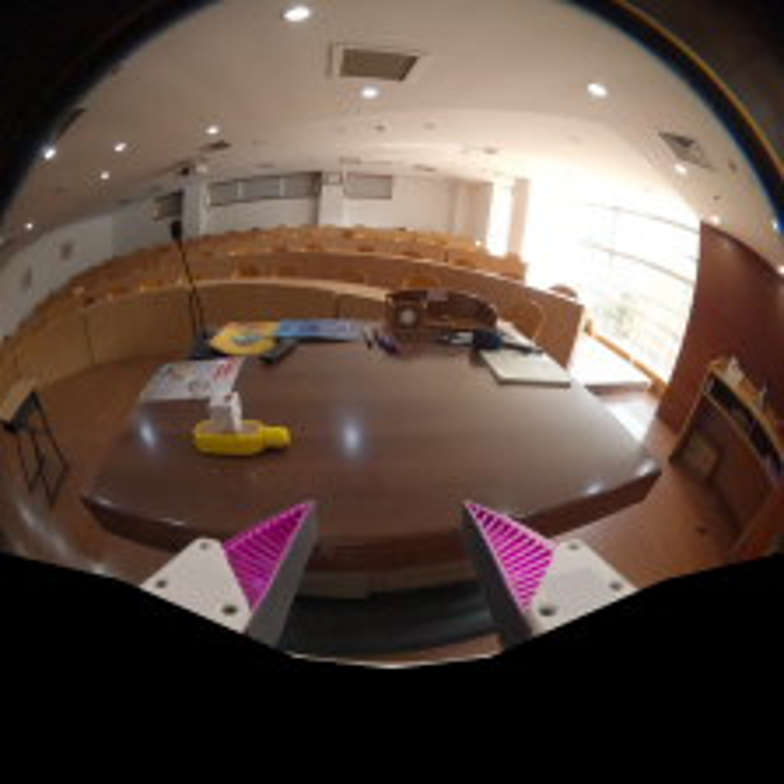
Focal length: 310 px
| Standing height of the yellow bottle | 3.7 cm. |
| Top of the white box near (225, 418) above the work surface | 9.6 cm. |
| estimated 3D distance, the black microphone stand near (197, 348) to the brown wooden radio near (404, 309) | 68.6 cm. |
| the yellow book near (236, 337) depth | 90.3 cm. |
